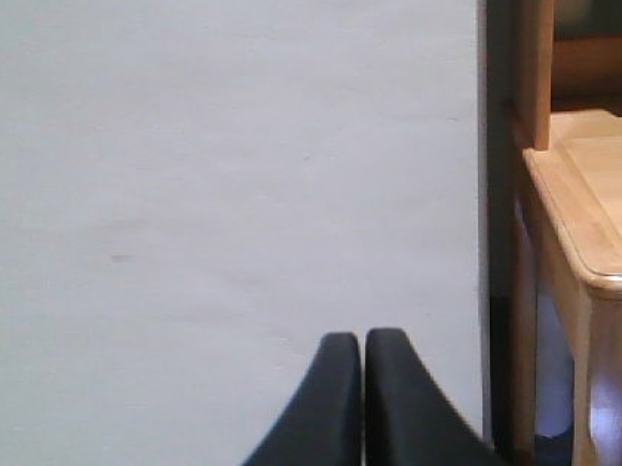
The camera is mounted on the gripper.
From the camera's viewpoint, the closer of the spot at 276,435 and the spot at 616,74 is the spot at 276,435.
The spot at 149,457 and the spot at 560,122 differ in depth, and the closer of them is the spot at 560,122.
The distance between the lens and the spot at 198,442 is 932 millimetres.
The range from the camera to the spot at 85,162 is 879 millimetres.
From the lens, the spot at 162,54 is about 816 millimetres away.
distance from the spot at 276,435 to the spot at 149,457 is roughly 1047 millimetres
